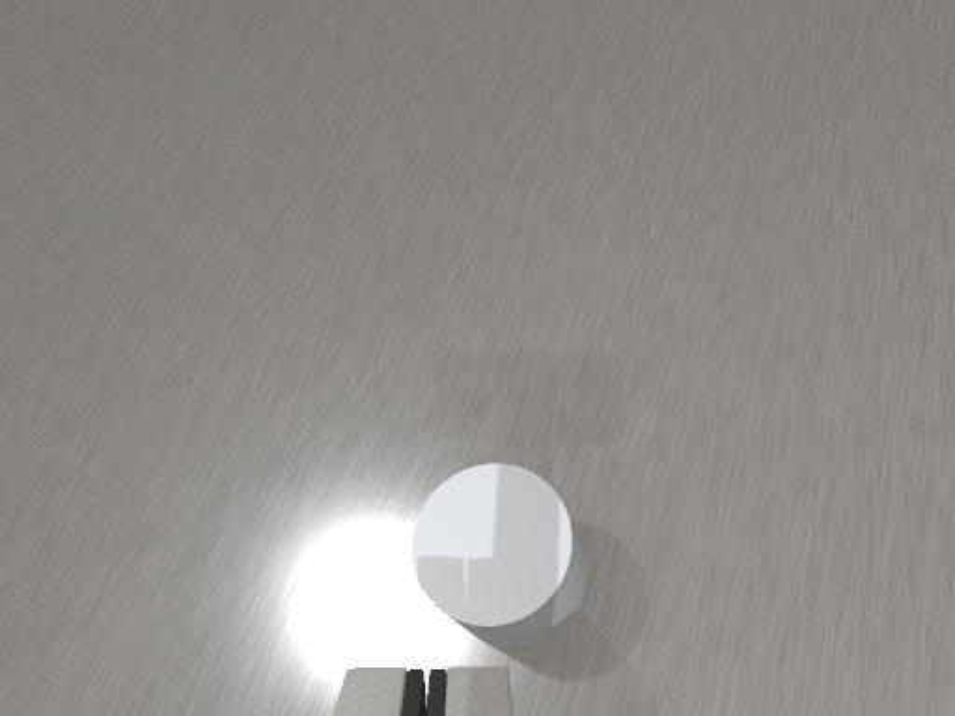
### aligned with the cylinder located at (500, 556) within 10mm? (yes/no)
No

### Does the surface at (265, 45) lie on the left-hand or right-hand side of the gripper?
Left

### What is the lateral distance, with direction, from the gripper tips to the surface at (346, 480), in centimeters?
3.5cm to the left

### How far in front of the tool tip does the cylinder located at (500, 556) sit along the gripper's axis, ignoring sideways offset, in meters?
0.063m

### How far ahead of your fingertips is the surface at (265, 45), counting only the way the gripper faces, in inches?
12.2in

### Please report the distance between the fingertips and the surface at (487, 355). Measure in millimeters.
144mm

